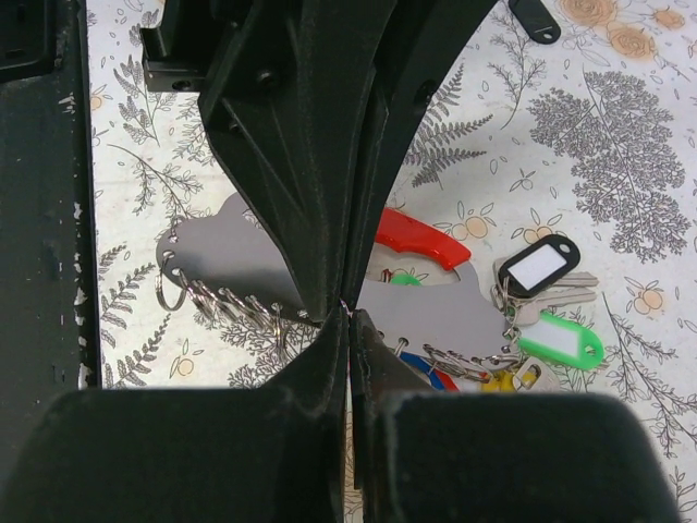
Question: Tell me how far into the scene the spot at pixel (310, 204) sits, measured from the camera. Give it in m. Leave out the unit.
Answer: 0.126

Question: Which object, the spot at pixel (570, 43) or the spot at pixel (516, 403), has more distance to the camera?
Answer: spot at pixel (570, 43)

Question: Identify the one closer to the camera: the spot at pixel (255, 481) or the spot at pixel (412, 62).
Answer: spot at pixel (255, 481)

Question: camera to the spot at pixel (505, 313) distance pls
Give it in m. Leave out the unit.
Answer: 0.207

Question: What is the direct line distance between the spot at pixel (505, 313) and the spot at pixel (412, 62)? Give it in m. Leave out the unit.
Answer: 0.139

Question: What's the distance to the spot at pixel (395, 262) from the camera position? Give it in m. Leave out the unit.
Answer: 0.218

